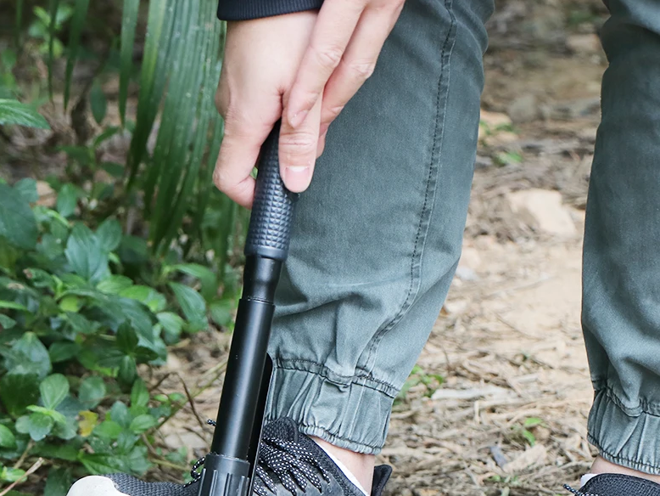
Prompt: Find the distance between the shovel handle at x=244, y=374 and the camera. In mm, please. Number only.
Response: 903

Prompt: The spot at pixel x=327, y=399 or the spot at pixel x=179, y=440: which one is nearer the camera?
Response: spot at pixel x=327, y=399

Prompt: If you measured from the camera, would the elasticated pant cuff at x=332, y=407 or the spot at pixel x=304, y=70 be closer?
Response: spot at pixel x=304, y=70

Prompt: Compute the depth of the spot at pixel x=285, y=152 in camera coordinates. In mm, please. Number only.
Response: 882

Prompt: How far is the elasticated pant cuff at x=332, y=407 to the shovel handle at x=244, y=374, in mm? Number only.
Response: 105

